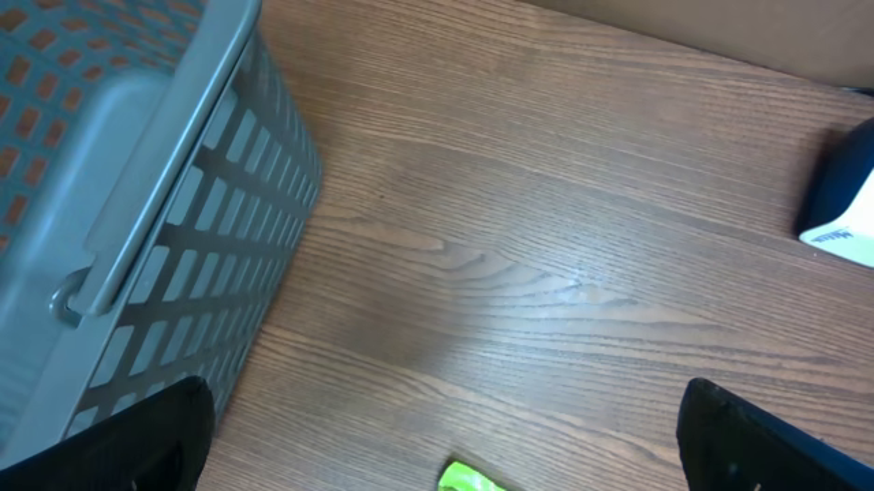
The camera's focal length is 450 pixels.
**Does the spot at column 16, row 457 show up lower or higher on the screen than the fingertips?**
Lower.

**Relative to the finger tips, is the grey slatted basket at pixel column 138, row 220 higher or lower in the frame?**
Higher.

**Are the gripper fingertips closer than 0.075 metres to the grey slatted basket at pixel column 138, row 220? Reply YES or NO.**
NO.

